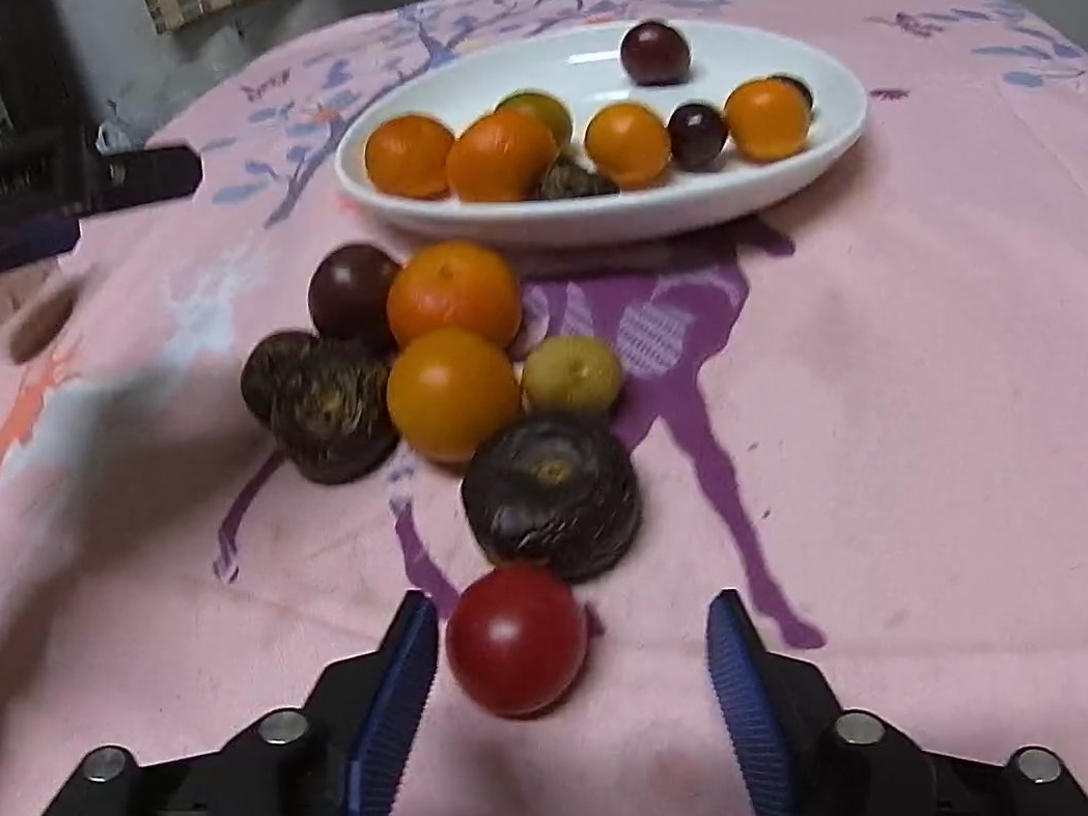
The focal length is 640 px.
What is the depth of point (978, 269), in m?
0.194
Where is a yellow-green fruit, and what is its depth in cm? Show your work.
Location: (573, 373)
Edge pixels: (522, 371), (625, 375)
Apparent size = √((625 − 522)² + (375 − 371)²) = 103 px
Actual size ≈ 2.8 cm
Distance = focal length × actual size / apparent size = 640 × 2.8 / 103 = 17.4 cm
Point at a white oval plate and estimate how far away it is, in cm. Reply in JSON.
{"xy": [819, 148], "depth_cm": 20.0}
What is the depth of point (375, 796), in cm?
7.4
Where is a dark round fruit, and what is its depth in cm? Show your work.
Location: (553, 497)
Edge pixels: (467, 467), (641, 516)
Apparent size = √((641 − 467)² + (516 − 467)²) = 181 px
Actual size ≈ 4.3 cm
Distance = focal length × actual size / apparent size = 640 × 4.3 / 181 = 15.2 cm
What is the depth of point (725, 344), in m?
0.190
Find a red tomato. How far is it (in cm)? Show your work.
Location: (517, 640)
Edge pixels: (460, 595), (573, 687)
Apparent size = √((573 − 460)² + (687 − 595)²) = 146 px
Actual size ≈ 3.0 cm
Distance = focal length × actual size / apparent size = 640 × 3.0 / 146 = 13.2 cm
